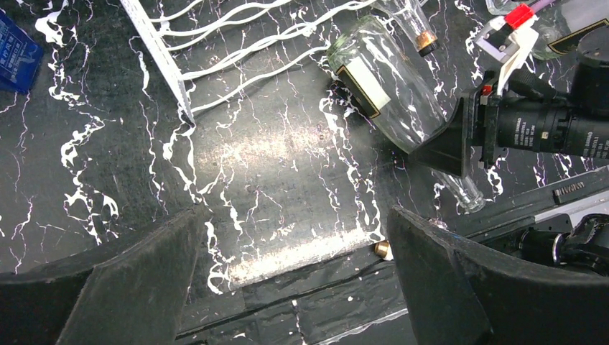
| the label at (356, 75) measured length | 2.8 in |
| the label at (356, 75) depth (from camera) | 15.5 in |
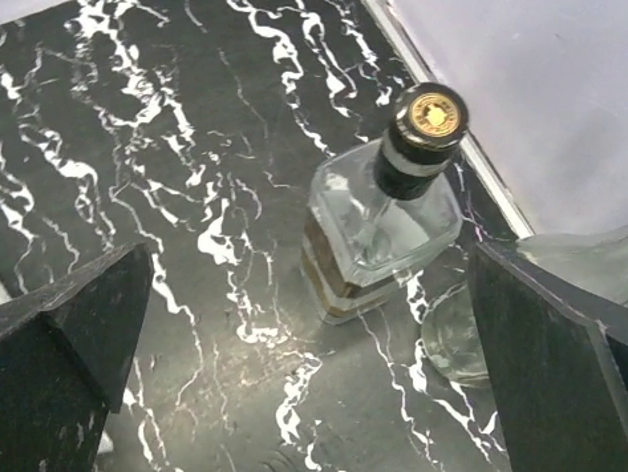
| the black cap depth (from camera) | 8.5 in |
